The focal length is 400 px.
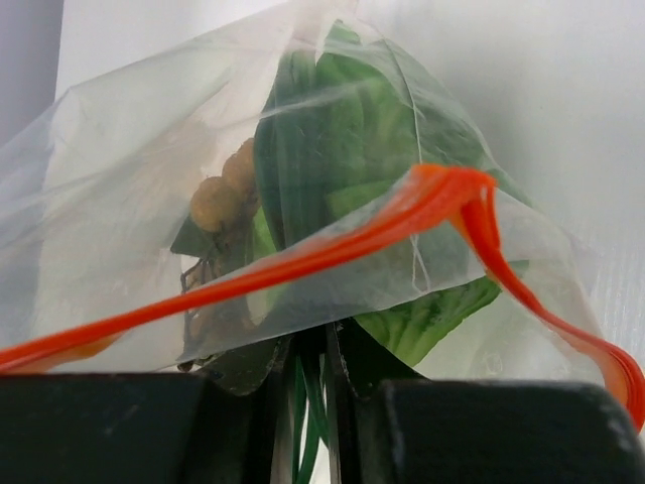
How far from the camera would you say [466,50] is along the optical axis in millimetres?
219

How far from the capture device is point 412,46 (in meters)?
0.237

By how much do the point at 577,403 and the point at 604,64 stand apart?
0.696 feet

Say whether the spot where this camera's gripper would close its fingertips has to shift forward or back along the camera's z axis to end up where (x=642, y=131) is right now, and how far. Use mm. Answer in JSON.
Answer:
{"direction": "forward", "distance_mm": 26}

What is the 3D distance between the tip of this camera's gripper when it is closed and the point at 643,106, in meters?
0.172

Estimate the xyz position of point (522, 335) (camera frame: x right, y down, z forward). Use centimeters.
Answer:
(10.5, 4.7, 20.6)

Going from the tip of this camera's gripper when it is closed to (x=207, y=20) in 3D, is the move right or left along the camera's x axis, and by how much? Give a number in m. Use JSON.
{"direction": "left", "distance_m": 0.098}

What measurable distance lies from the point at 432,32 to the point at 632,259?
0.528 feet

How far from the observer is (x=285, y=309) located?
0.104m

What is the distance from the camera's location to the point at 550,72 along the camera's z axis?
0.196m

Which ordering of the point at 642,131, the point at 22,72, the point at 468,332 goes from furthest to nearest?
the point at 22,72 > the point at 468,332 > the point at 642,131

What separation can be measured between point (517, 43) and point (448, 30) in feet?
0.131

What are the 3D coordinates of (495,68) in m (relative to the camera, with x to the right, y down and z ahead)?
(0.093, -0.095, 0.211)

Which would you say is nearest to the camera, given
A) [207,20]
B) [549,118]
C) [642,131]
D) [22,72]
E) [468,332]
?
[642,131]

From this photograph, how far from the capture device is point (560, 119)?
19.3 cm

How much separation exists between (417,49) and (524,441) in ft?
0.809

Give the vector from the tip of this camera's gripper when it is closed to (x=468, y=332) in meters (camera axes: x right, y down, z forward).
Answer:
(0.085, 0.028, 0.069)

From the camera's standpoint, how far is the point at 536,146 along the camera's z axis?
19.9cm

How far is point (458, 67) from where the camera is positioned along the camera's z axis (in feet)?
0.727

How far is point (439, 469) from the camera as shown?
3.0cm

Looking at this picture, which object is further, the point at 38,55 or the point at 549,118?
the point at 38,55

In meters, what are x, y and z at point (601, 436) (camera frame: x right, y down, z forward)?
(0.022, 0.015, 0.031)

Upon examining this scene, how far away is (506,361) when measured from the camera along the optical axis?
20.8 cm

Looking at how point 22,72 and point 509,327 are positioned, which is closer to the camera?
point 509,327

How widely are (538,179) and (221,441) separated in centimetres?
20.9

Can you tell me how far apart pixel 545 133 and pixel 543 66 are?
35 millimetres
